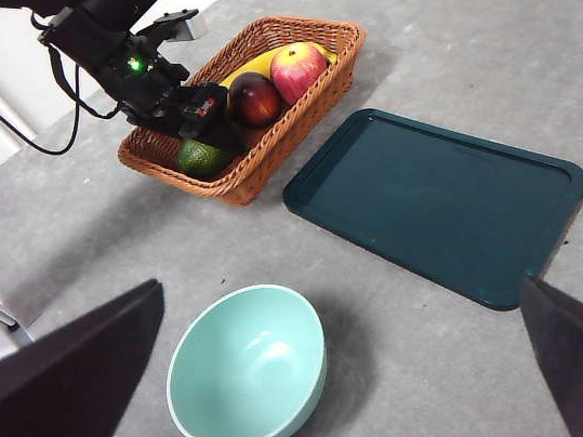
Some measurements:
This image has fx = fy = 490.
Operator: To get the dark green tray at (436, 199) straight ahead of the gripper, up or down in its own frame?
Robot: Down.
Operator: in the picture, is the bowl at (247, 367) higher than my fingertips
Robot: No.
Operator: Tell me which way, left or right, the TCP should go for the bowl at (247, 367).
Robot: Left.
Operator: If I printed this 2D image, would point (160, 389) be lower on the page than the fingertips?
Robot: Yes.
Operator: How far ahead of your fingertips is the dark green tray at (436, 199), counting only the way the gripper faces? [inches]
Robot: 12.8 in.
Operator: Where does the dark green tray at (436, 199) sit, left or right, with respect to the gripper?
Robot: Right.
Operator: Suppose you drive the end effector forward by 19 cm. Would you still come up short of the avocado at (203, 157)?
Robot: Yes.
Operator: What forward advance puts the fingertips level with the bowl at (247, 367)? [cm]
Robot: 21.3 cm.
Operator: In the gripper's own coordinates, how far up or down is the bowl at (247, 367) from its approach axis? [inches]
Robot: Down by 8.6 in.
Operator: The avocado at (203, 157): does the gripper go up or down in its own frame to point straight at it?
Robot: Down.
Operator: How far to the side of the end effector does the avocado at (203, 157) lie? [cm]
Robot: Left by 15.3 cm.
